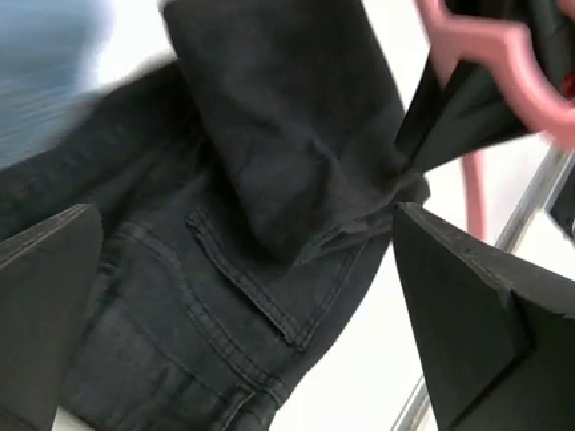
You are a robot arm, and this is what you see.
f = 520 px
- How far are the pincers' tips from the trousers at pixel (242, 173)? Tell me briefly.
- The straight-line distance between the gripper tips and the trousers at pixel (242, 173) is 17.0cm.
